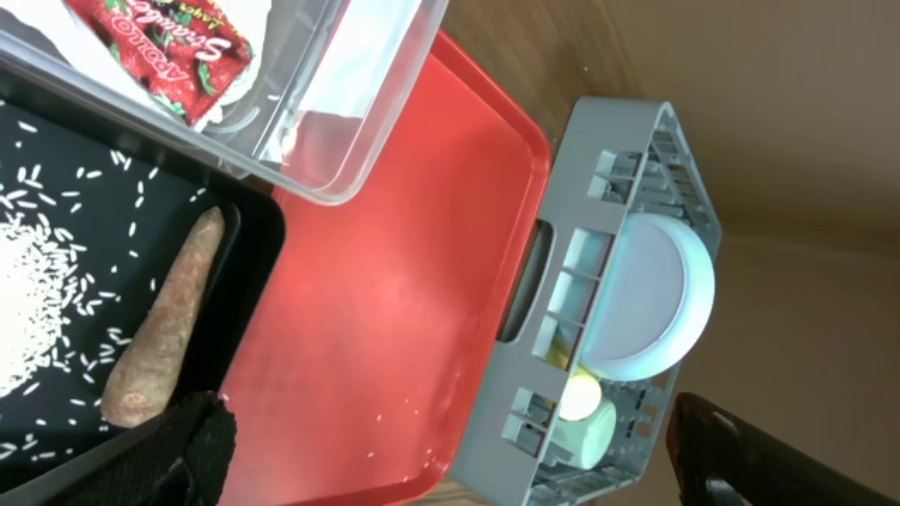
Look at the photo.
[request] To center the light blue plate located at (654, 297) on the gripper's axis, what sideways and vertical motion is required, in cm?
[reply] Right: 19.2 centimetres; down: 15.3 centimetres.
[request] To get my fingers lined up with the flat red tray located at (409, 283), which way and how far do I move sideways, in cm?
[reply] Left: 3.6 centimetres.
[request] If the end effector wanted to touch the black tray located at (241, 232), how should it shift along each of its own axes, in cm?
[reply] Left: 12.9 centimetres; down: 4.0 centimetres; forward: 18.7 centimetres.
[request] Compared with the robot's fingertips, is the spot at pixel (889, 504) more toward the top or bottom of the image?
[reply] Bottom.
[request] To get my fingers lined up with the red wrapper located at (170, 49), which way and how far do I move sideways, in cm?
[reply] Left: 13.3 centimetres.
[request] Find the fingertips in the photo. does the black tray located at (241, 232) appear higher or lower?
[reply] Higher.
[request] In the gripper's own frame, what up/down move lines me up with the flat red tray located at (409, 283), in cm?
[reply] Down: 12.9 centimetres.
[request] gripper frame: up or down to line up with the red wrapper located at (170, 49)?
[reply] Up.
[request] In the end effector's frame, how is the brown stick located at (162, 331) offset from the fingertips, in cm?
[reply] Left: 15.6 centimetres; down: 7.3 centimetres; forward: 13.0 centimetres.
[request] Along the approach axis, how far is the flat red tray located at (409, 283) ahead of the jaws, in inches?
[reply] 11.1 inches.
